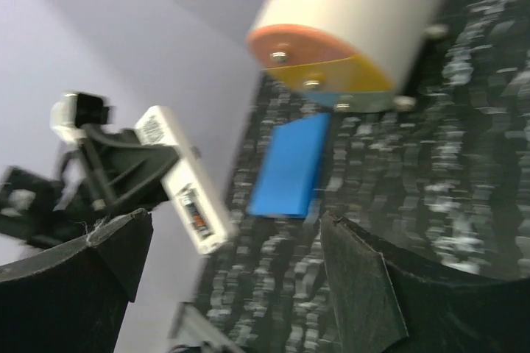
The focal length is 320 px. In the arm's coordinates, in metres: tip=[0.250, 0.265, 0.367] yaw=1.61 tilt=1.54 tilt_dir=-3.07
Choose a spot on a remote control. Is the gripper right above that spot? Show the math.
Remote control: at (183, 188)
Going straight down, the gripper lands at: (519, 321)
Error right in the image: about -0.112 m
Error up in the image: about 0.092 m
Image right, in the arm's axes = (cos(yaw), sin(yaw)) = (cos(1.61), sin(1.61)) = (-0.039, 0.999)
Image up, in the arm's axes = (-sin(yaw), cos(yaw)) = (-0.999, -0.039)
Move = error right * image right + error up * image up = -0.112 * (-0.039, 0.999) + 0.092 * (-0.999, -0.039) = (-0.088, -0.115) m
Target = tip + move = (0.250, 0.265) + (-0.088, -0.115) = (0.162, 0.150) m
Length of the move = sqrt((-0.088)^2 + (-0.115)^2) = 0.145 m
Lined up (within 0.02 m)? 0.145 >= 0.02, so no
